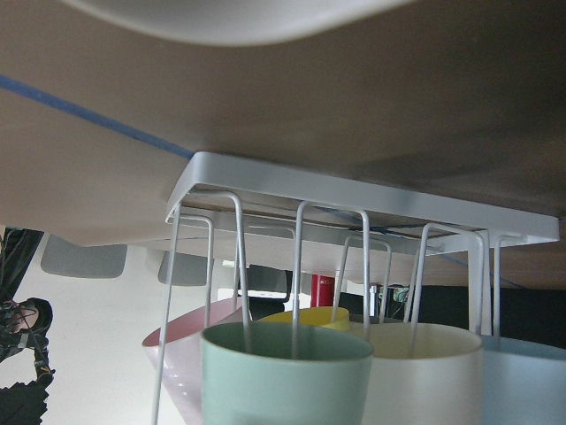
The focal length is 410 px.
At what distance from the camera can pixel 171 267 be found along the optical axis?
235 mm

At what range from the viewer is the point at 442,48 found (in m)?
0.100

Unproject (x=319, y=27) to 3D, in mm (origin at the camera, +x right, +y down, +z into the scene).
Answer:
(8, -44, 96)

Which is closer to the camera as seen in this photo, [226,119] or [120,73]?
[120,73]

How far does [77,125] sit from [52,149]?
4.3cm

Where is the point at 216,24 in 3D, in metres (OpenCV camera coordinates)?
(-0.016, -0.045, 0.098)

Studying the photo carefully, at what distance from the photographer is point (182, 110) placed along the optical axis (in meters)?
0.144

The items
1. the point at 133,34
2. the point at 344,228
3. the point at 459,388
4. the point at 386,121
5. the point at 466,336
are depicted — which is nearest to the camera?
the point at 133,34

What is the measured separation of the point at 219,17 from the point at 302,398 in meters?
0.126

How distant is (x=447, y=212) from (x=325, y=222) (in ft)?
0.384

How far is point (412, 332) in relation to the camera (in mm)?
239

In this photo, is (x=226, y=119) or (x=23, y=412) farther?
(x=23, y=412)

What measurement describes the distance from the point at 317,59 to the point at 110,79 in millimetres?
65

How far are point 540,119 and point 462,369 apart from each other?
0.376ft

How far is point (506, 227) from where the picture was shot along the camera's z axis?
9.42 inches

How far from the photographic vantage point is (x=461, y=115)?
0.134 metres

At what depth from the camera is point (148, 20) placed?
0.098 m

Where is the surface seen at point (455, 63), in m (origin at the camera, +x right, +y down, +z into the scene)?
(0.044, -0.039, 0.106)

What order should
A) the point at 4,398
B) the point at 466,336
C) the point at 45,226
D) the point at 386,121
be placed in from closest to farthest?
the point at 386,121, the point at 466,336, the point at 45,226, the point at 4,398

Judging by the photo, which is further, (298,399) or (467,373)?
(467,373)

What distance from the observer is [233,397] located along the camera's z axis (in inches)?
6.06

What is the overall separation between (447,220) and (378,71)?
0.136 metres

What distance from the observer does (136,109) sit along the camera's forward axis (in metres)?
0.146
